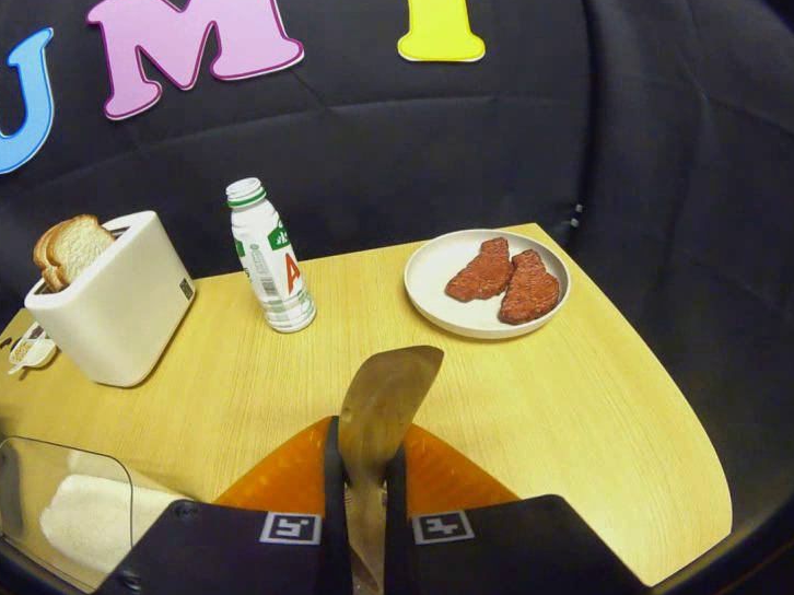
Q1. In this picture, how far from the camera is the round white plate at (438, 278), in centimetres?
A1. 44.1 cm.

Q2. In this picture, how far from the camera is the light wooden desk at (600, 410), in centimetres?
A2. 23.5 cm.

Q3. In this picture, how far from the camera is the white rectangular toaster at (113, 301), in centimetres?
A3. 33.0 cm.

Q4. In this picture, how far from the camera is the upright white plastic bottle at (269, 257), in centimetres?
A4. 35.9 cm.

